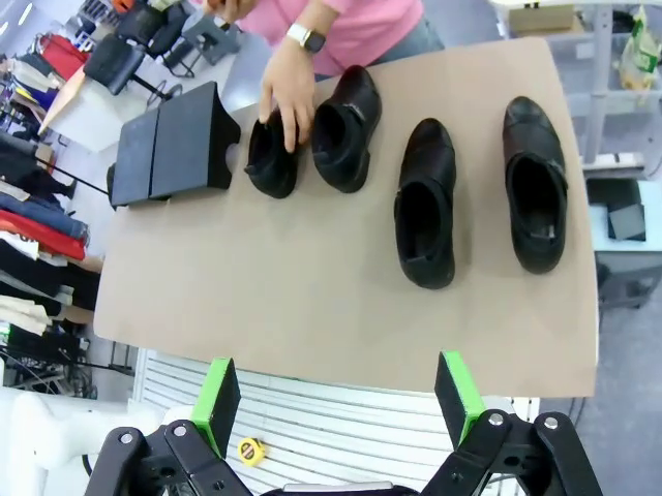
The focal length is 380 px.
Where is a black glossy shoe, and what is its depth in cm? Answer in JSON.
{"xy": [426, 212], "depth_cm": 50.9}
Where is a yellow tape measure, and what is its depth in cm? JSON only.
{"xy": [251, 450], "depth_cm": 71.1}
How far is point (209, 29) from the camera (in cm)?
245.6
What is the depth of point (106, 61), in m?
2.441
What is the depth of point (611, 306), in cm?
105.5
